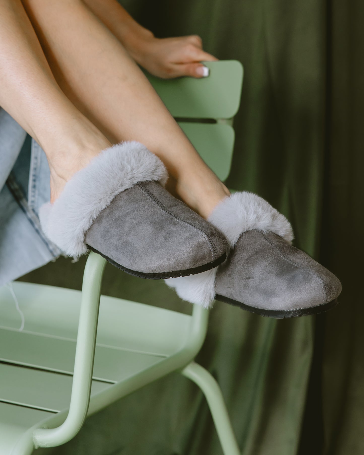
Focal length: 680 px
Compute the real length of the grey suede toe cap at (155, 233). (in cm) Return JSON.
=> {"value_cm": 17.8}
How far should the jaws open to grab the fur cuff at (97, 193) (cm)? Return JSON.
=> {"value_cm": 6.1}
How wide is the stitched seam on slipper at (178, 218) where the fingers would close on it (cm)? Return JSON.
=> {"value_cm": 0.5}
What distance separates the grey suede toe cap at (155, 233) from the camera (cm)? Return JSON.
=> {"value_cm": 89.9}
